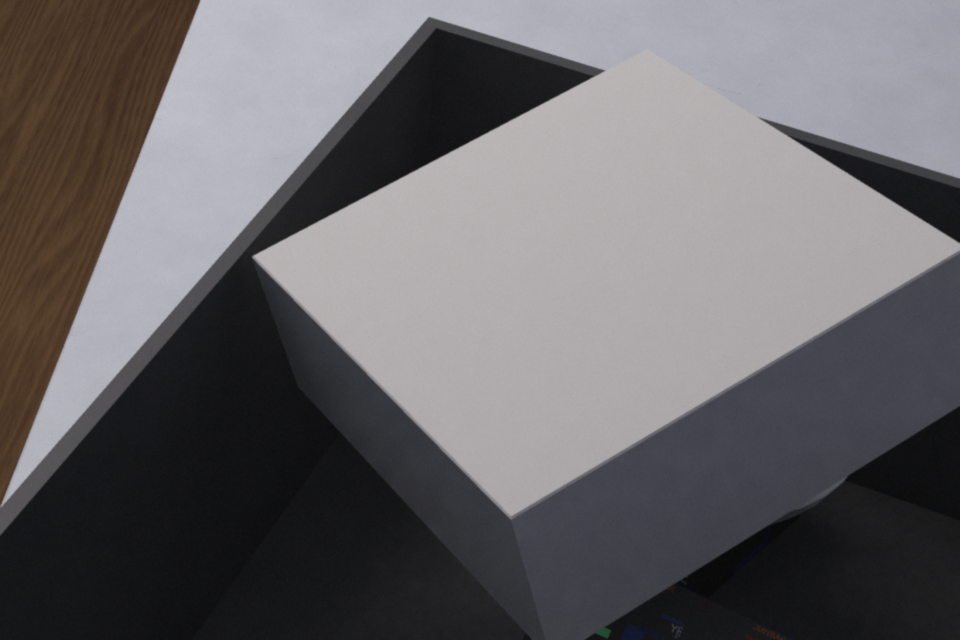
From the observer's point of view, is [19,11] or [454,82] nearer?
[454,82]

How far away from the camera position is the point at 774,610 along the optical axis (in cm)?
107.8

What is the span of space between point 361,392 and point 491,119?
27.9 centimetres

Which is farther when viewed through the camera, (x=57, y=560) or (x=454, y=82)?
(x=454, y=82)

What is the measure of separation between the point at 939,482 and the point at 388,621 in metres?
0.321

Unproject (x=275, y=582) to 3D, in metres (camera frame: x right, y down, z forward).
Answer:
(-0.108, 0.139, 1.065)

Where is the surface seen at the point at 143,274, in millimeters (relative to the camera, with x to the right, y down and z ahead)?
(-208, -28, 1249)

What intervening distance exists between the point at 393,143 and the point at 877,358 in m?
0.343

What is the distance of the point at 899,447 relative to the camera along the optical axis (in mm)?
1125

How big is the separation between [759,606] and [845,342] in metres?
0.302

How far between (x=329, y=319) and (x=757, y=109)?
2.078 ft

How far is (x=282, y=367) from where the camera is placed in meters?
1.028

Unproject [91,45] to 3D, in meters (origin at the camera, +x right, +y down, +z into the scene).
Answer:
(-0.561, -0.396, 2.913)

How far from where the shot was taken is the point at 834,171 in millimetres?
884

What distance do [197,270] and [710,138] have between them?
0.439 m

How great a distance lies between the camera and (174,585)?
984 mm

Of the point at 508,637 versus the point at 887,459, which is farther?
the point at 887,459

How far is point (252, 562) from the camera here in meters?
1.075

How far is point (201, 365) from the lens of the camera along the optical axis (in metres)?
0.925

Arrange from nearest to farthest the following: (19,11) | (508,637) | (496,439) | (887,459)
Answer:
(496,439) → (508,637) → (887,459) → (19,11)

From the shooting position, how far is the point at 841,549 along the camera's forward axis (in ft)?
3.658

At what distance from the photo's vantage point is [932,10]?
155.4 cm

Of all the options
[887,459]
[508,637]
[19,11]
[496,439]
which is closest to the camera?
[496,439]
